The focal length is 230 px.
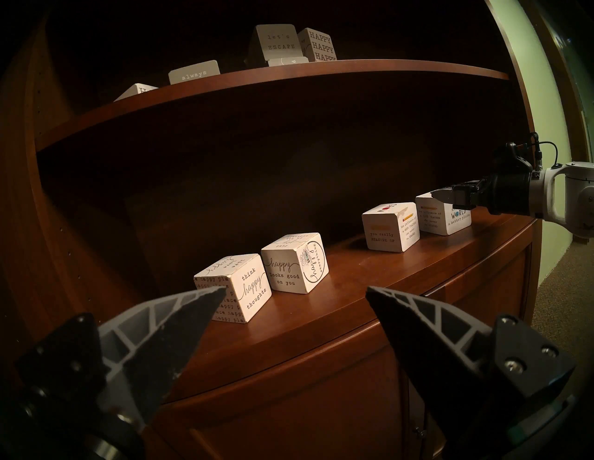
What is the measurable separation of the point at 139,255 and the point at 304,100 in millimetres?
446

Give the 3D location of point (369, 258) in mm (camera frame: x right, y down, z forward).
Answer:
(136, 54, 410)

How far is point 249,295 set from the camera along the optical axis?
0.32m

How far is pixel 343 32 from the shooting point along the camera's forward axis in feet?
1.71

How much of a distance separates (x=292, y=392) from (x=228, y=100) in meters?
0.39

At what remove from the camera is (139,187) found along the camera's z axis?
17.85 inches

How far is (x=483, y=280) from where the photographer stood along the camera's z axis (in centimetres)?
36.1

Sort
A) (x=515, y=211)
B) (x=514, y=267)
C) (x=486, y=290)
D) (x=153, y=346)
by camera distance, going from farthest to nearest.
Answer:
1. (x=514, y=267)
2. (x=486, y=290)
3. (x=515, y=211)
4. (x=153, y=346)

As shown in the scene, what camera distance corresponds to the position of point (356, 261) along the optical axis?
16.26 inches

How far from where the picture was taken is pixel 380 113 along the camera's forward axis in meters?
0.57

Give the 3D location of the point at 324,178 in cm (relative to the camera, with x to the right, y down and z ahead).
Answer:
(7.4, -12.9, 57.1)

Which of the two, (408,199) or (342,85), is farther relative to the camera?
(408,199)

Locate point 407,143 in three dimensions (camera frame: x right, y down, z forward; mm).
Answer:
(328, -249, 628)

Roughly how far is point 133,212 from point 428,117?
2.744ft

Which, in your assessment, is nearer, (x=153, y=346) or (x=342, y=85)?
(x=153, y=346)

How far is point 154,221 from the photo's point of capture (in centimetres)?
47.1

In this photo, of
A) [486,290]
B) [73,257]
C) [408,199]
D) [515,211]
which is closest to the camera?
[73,257]

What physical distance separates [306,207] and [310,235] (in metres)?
0.19

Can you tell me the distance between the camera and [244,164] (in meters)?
0.51

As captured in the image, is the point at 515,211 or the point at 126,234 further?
the point at 126,234

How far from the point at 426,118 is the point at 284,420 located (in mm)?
816

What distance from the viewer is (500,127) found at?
458 mm

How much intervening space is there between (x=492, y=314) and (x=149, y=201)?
767mm
